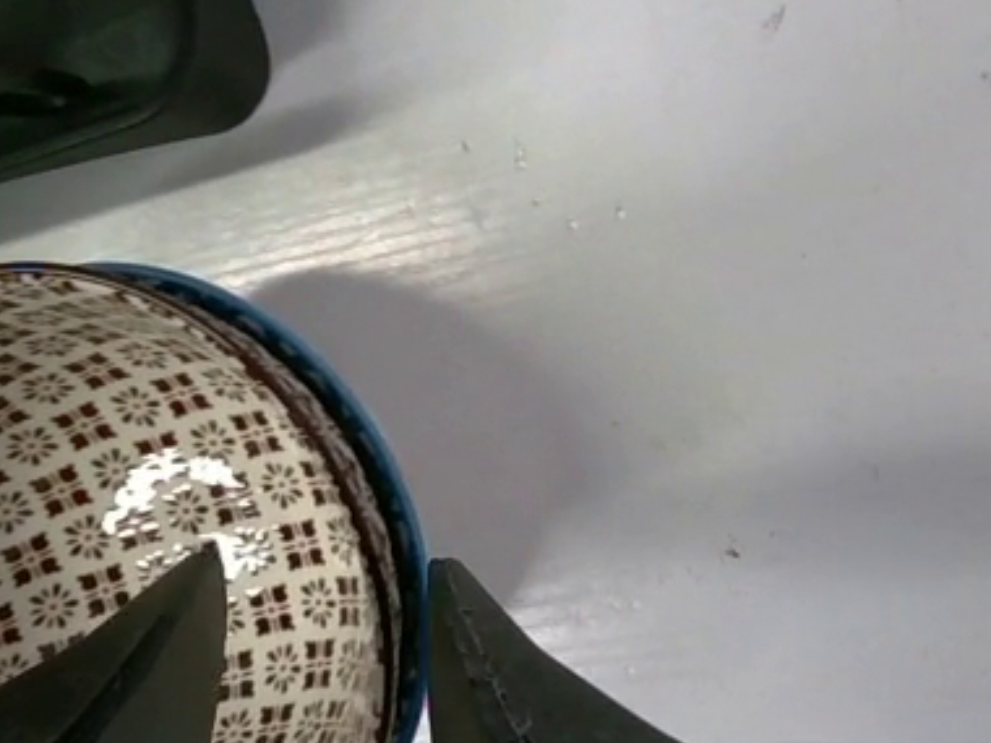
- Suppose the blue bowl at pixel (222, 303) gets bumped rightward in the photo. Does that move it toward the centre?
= yes
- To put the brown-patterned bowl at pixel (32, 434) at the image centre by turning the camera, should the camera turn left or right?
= left
